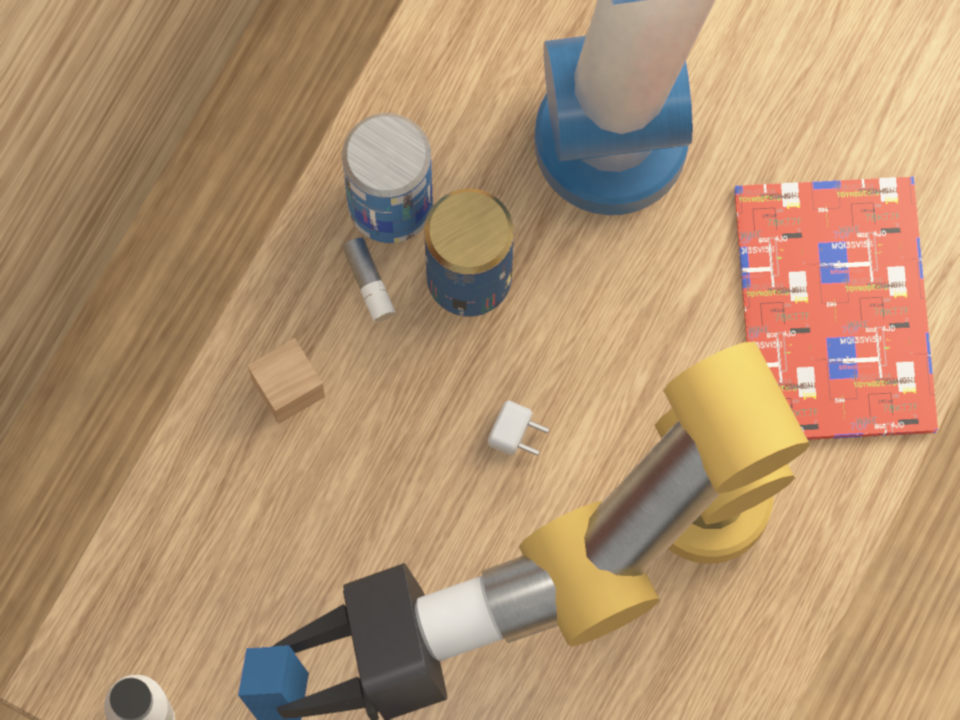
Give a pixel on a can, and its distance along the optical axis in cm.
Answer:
(469, 252), 230.9 cm

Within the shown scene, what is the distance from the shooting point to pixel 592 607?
2.167m

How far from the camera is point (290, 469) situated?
2.390 meters

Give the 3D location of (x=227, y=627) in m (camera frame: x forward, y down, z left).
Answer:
(2.358, 0.201, 0.189)

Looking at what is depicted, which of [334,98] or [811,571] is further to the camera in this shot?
[334,98]

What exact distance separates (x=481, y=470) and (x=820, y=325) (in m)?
0.283

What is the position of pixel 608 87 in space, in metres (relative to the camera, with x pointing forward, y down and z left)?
(2.161, -0.187, -0.088)

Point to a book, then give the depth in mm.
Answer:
[839, 303], 2416 mm

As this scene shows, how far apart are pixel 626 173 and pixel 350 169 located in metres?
0.227

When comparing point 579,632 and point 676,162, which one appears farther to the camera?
point 676,162

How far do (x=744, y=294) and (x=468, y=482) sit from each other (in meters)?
0.258

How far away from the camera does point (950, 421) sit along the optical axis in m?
3.149

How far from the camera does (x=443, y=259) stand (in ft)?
7.572

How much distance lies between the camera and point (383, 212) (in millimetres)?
2360

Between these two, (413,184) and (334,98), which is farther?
(334,98)

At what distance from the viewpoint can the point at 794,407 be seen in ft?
7.854

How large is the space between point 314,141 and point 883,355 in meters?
0.975

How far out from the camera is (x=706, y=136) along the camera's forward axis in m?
2.462

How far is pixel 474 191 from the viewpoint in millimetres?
2322
